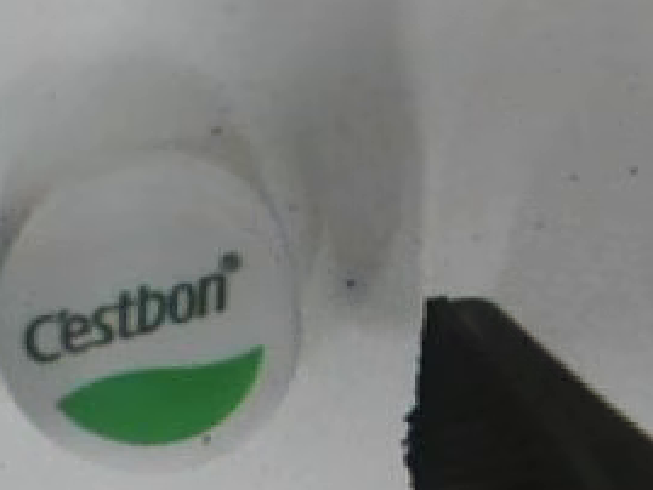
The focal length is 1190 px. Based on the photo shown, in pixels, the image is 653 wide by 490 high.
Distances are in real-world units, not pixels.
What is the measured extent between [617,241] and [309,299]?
0.039 m

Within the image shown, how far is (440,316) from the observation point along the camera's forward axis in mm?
116

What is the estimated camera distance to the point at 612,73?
0.483 ft

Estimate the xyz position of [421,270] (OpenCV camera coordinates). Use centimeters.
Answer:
(1.2, 0.3, 15.4)

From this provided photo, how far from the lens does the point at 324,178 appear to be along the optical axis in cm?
14.9

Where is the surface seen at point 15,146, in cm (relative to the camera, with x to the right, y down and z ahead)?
(-3.8, -1.2, 14.4)

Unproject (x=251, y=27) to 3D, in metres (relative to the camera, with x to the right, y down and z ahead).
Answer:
(-0.009, -0.026, 0.142)

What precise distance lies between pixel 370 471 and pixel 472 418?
0.061 m

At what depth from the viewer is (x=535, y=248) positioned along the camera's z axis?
0.505 ft

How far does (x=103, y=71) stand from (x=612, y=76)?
61 mm

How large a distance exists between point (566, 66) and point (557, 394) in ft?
0.187

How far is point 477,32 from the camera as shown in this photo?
0.144 metres

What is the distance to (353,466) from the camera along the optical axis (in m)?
0.163

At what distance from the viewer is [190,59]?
14.2 cm

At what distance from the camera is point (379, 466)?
16.3cm

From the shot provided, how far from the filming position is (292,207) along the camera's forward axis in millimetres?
150

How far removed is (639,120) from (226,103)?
0.050 m
